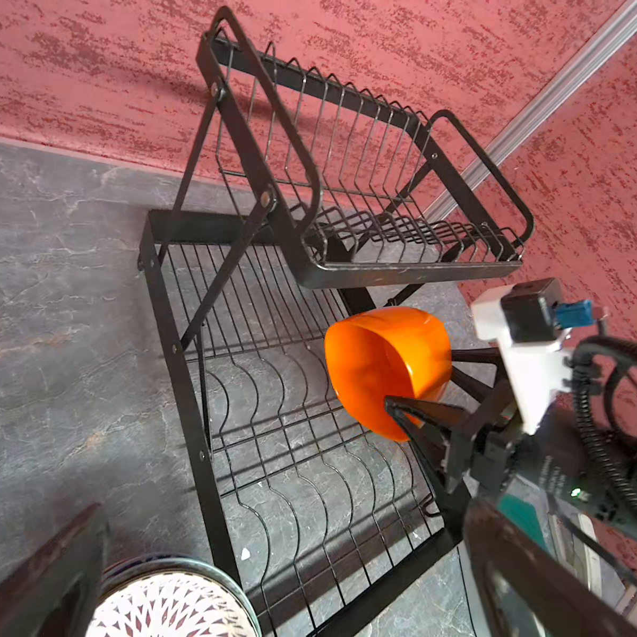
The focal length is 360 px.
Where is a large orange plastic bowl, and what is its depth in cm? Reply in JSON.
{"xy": [367, 366], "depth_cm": 37.4}
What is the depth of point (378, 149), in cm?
65.6
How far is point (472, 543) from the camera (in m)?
0.092
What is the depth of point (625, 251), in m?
0.602
